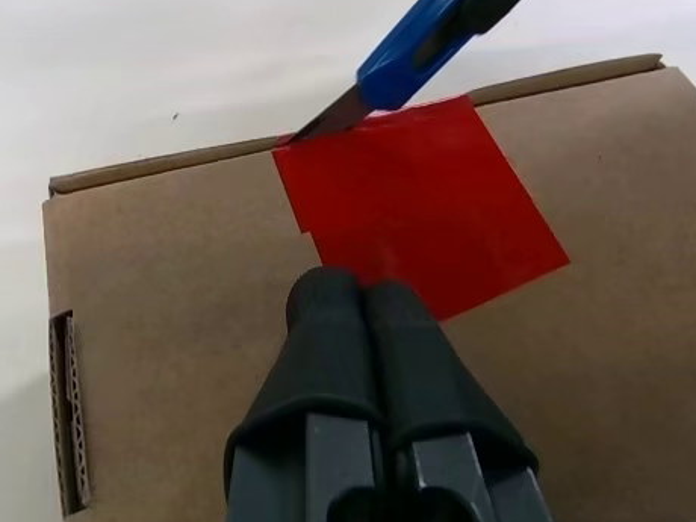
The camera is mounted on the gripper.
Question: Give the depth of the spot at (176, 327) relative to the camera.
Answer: 10.6 centimeters

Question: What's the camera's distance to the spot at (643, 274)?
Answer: 12.4 centimeters

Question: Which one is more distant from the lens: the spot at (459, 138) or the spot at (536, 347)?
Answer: the spot at (459, 138)

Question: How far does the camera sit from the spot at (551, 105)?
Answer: 14.8 centimeters

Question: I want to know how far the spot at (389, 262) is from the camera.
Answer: 12.1 centimeters

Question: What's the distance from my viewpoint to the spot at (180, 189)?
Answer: 12.4 centimeters

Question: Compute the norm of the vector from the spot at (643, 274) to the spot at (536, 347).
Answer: 3.0 centimeters

